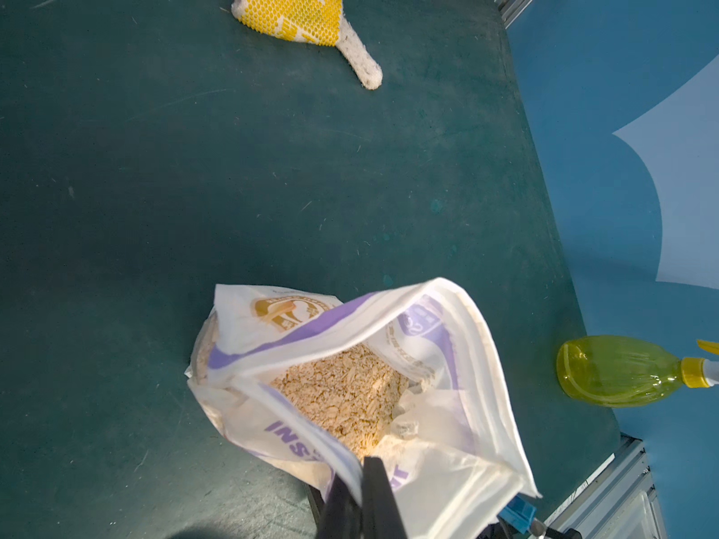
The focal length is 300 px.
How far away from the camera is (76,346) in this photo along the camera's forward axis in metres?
0.21

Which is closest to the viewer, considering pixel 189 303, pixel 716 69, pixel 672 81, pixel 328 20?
pixel 189 303

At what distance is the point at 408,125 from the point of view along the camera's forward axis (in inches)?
14.50

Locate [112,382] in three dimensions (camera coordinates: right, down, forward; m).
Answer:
(-0.173, 0.074, 0.210)

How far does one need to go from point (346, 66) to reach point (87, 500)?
1.353ft

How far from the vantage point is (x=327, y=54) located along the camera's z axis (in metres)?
0.33

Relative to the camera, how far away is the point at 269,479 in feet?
0.79

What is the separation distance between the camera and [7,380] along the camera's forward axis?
189 millimetres

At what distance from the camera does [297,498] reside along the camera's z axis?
0.811 ft

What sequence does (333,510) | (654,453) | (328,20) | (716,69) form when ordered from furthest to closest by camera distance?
(654,453) > (716,69) > (328,20) > (333,510)

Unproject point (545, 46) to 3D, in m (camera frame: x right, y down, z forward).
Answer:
(0.282, -0.316, 0.474)

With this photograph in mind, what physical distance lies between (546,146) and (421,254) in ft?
1.08

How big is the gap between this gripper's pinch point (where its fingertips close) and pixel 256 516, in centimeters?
20.8

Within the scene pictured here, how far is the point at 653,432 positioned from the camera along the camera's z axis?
0.47 meters

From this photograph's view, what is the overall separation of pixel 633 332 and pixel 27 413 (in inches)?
27.60

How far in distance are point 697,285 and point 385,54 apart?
1.621 ft

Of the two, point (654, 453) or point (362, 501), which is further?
point (654, 453)

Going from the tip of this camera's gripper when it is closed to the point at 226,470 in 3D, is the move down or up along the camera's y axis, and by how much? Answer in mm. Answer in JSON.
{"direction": "down", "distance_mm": 91}

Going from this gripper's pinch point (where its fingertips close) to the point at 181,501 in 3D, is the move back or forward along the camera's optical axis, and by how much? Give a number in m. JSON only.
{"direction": "forward", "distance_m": 0.122}

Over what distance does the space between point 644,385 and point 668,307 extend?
0.15m

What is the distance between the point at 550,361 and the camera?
1.368 ft

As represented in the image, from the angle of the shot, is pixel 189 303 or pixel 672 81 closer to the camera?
pixel 189 303

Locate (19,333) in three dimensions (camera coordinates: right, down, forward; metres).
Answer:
(-0.219, 0.039, 0.196)

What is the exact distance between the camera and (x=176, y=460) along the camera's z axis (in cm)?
21.7

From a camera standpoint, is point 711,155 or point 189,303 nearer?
point 189,303

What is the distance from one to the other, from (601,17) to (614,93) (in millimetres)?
93

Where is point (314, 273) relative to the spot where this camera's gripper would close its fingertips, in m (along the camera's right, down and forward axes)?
(-0.044, -0.051, 0.195)
